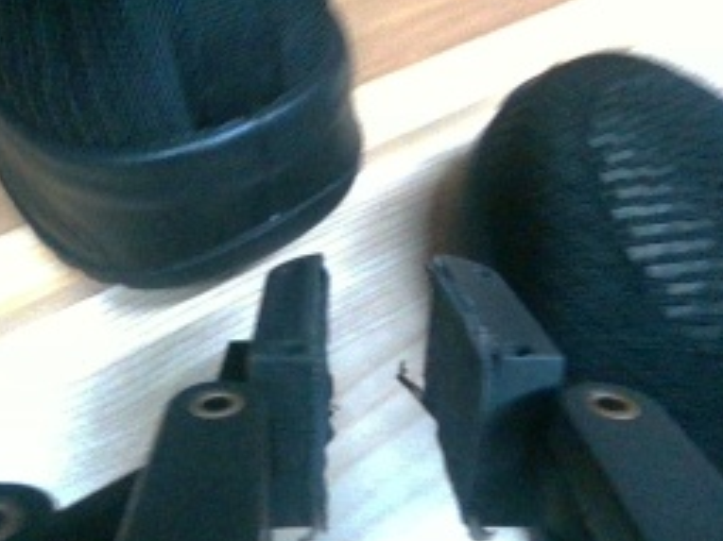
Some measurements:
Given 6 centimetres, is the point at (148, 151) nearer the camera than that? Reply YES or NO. NO
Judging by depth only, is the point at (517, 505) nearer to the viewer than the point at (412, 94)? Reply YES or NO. YES
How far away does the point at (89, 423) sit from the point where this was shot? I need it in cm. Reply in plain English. The point at (89, 423) sits about 13.5 centimetres away.
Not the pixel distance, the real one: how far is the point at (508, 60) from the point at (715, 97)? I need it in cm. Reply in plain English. About 7.8 centimetres apart.
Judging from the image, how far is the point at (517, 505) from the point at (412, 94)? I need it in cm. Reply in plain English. Best guess: 13.3 centimetres.
